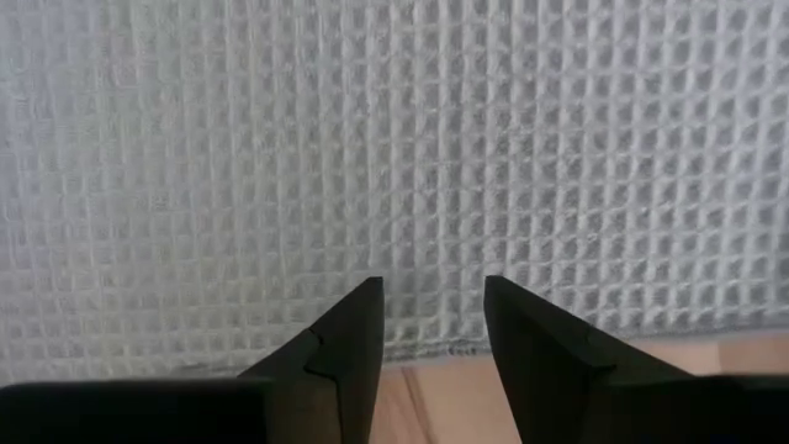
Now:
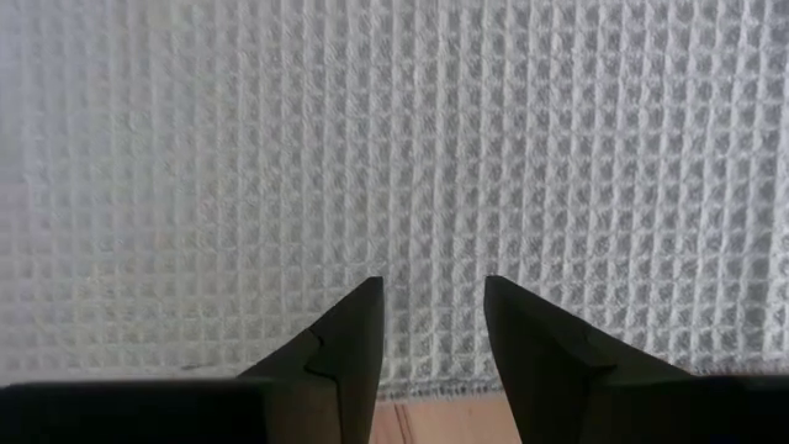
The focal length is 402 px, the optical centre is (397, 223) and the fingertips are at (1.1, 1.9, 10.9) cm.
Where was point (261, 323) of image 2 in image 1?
[264, 310]
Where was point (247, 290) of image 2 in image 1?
[247, 277]
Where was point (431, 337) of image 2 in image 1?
[439, 297]
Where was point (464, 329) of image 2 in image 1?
[473, 288]
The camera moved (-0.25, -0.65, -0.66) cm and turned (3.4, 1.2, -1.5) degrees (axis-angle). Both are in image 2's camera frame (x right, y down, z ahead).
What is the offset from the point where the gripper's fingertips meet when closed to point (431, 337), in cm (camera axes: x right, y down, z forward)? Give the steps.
In image 1: (439, 297)
Lens distortion: small, but the shift is too small to rely on once the turn is undone
Depth by eye ≈ 12.7 cm
Right of the camera = (x - centre x) * depth / focal length = (431 - 397) * 12.7 / 402 = 1.1 cm
Down from the camera = (y - centre y) * depth / focal length = (337 - 223) * 12.7 / 402 = 3.6 cm
Offset = (right, down, depth) - fingertips = (1.1, 3.6, 12.7) - (1.1, 1.9, 10.9) = (0.0, 1.7, 1.8) cm
Is that point where the fingertips would close? no
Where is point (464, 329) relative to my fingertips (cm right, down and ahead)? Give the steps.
In image 1: (473, 288)
Lens distortion: small
Without the rotation = (473, 288) rotated by (-3.4, -1.2, 1.5) degrees = (463, 314)
Parallax in y = 314 - 329 = -15 px
Pixels from centre = 314 - 223 = 91 px
Depth = (focal length * move down - pixels from centre * move ahead) / parallax = (402 * (-0.65) - 91 * (-0.66)) / (-15) = (-261.3 - (-60.06)) / (-15) = -201.24 / (-15) = 13.4 cm
Right of the camera = (x - centre x) * depth / focal length = (464 - 397) * 13.4 / 402 = 2.2 cm
Down from the camera = (y - centre y) * depth / focal length = (329 - 223) * 13.4 / 402 = 3.5 cm
Offset = (right, down, depth) - fingertips = (2.2, 3.5, 13.4) - (1.1, 1.9, 10.9) = (1.1, 1.6, 2.5) cm
Is that point where the fingertips would close? no
